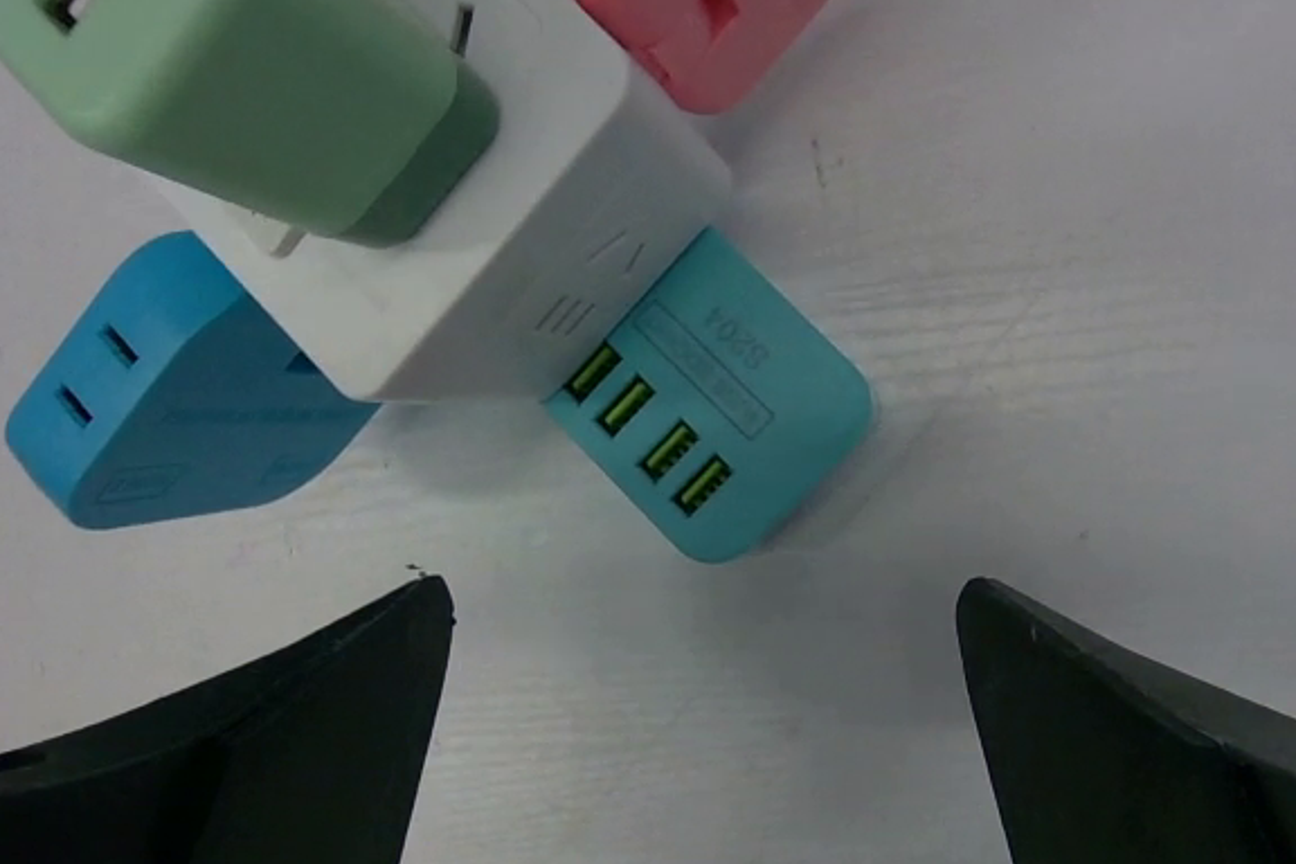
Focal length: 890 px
[request] From this photo, how wide is the teal plastic power strip @ (716,403)?
a) 8.1 cm
b) 13.7 cm
c) 4.8 cm
[reply] c)
[request] The white adapter block @ (595,187) — depth?
a) 5.6 cm
b) 11.9 cm
c) 25.1 cm
[reply] b)
[request] distance camera the pink plug @ (705,14)
a) 25.9 cm
b) 49.7 cm
c) 13.4 cm
[reply] c)
